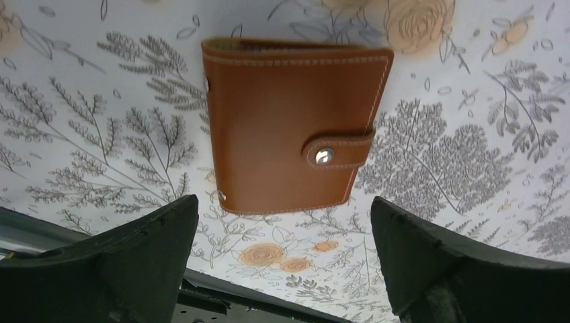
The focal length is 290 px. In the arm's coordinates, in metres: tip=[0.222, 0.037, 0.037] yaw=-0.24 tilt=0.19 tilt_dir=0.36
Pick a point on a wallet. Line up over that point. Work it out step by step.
Wallet: at (294, 91)
Spot straight below the gripper: (278, 181)
Error right in the image: about 0.008 m
Error up in the image: about 0.056 m
Image right, in the arm's axes = (cos(yaw), sin(yaw)) = (cos(-0.24), sin(-0.24)) = (0.971, -0.238)
Image up, in the arm's axes = (-sin(yaw), cos(yaw)) = (0.238, 0.971)
Move = error right * image right + error up * image up = 0.008 * (0.971, -0.238) + 0.056 * (0.238, 0.971) = (0.021, 0.052) m
Goal = tip + move = (0.222, 0.037) + (0.021, 0.052) = (0.243, 0.089) m
Distance to move = sqrt(0.021^2 + 0.052^2) = 0.056 m
Lined up before the move (within 0.02 m)? 0.056 >= 0.02, so no
